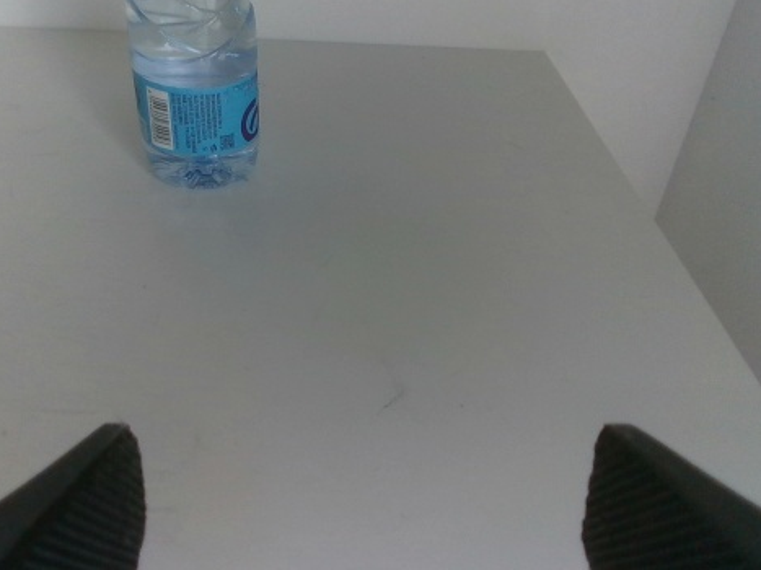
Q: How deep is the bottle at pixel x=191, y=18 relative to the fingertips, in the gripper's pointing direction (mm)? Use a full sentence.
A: The forward distance from the fingertips along the tool axis to the bottle at pixel x=191, y=18 is 286 mm.
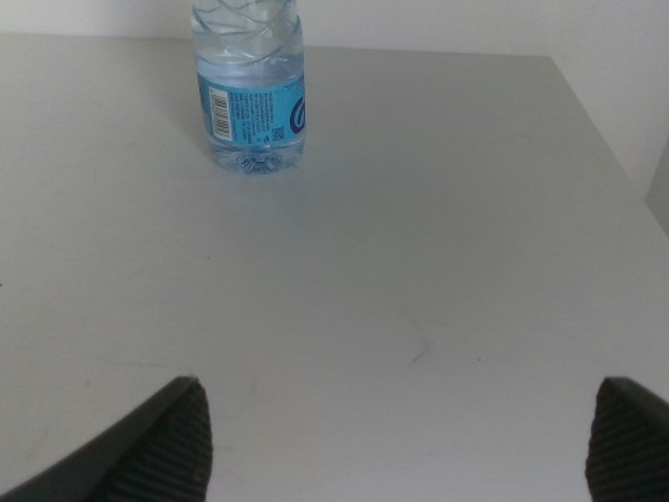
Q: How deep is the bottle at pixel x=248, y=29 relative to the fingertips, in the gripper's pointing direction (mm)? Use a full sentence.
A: The forward distance from the fingertips along the tool axis to the bottle at pixel x=248, y=29 is 286 mm.
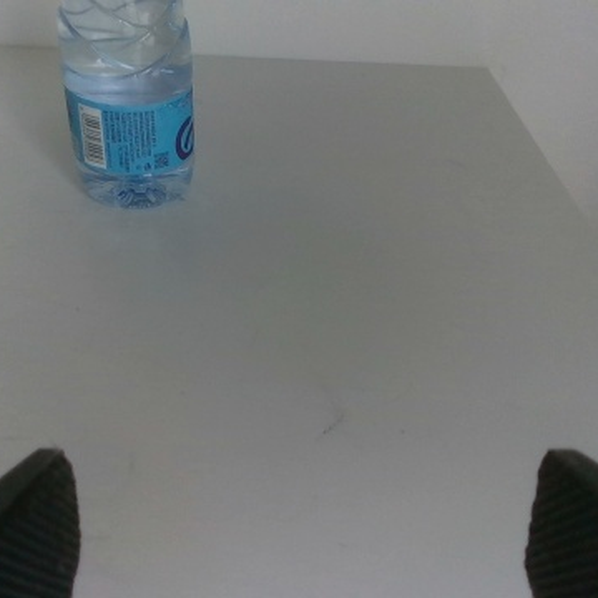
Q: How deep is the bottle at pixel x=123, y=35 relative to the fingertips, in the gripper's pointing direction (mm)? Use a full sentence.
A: The forward distance from the fingertips along the tool axis to the bottle at pixel x=123, y=35 is 285 mm.
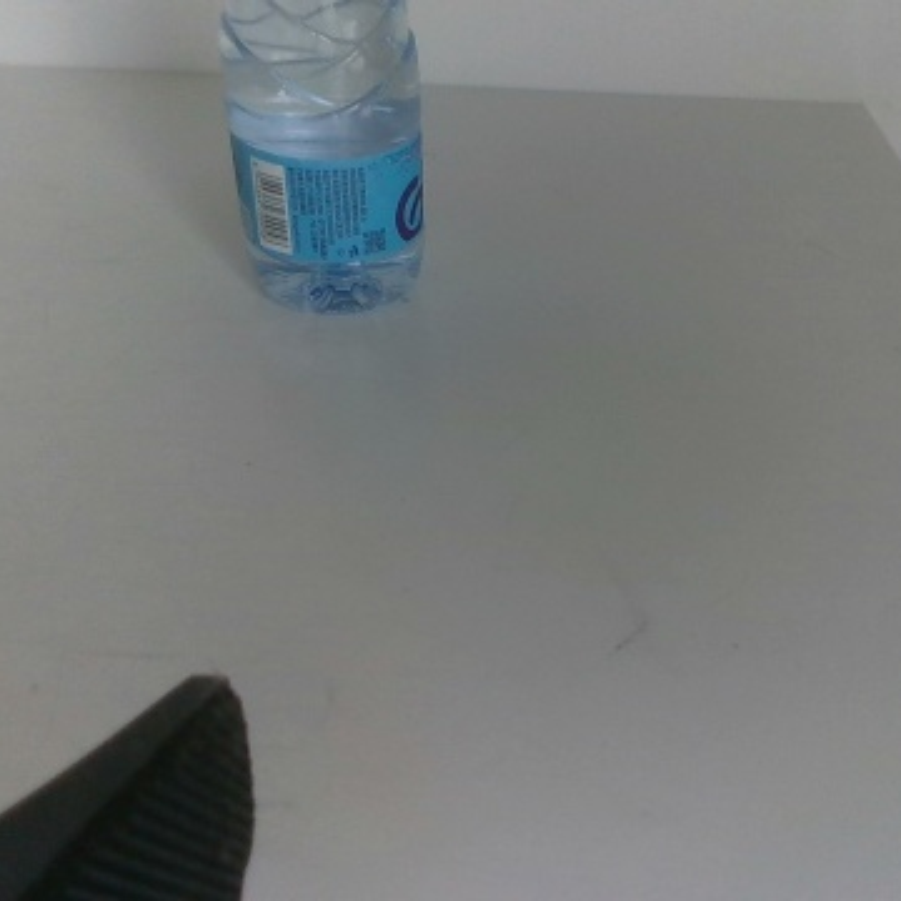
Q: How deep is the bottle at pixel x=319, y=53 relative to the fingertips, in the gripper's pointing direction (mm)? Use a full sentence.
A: The forward distance from the fingertips along the tool axis to the bottle at pixel x=319, y=53 is 286 mm.
